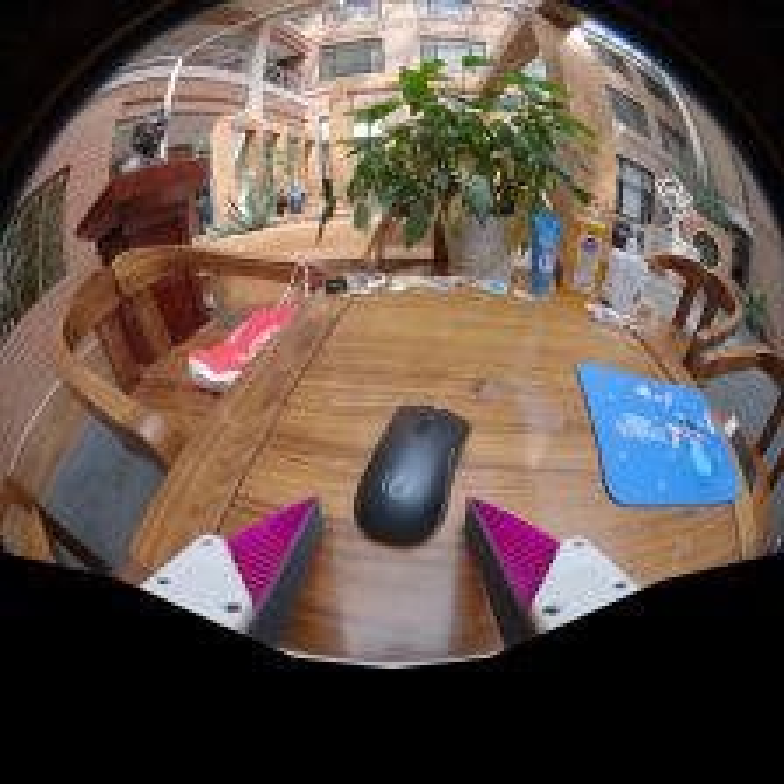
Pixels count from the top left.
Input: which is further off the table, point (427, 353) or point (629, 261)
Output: point (629, 261)
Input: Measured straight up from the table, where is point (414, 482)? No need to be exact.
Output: around 3 cm
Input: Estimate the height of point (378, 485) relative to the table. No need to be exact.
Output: around 3 cm
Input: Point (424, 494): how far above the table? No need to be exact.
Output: around 3 cm
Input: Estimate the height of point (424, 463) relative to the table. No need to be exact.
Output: around 3 cm
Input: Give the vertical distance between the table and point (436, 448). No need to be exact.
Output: around 3 cm
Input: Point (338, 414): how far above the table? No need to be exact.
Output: around 0 cm
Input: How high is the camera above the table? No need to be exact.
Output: around 19 cm
